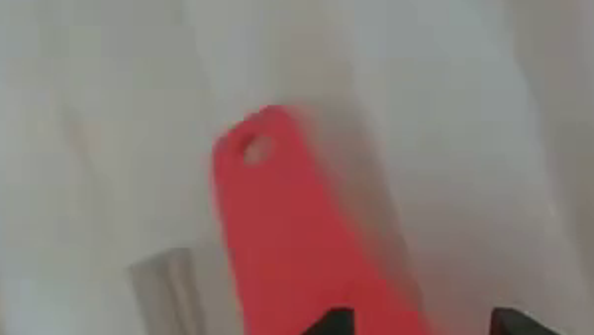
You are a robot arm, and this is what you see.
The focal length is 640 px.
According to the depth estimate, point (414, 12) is 172 millimeters from the camera.
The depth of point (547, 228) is 155 millimeters.
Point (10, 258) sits 218 millimeters from the camera.
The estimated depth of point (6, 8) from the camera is 225 millimeters.
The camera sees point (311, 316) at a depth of 169 millimeters.
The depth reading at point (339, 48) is 180 millimeters.
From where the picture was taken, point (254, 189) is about 183 millimeters away.
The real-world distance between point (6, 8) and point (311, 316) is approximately 145 millimeters.
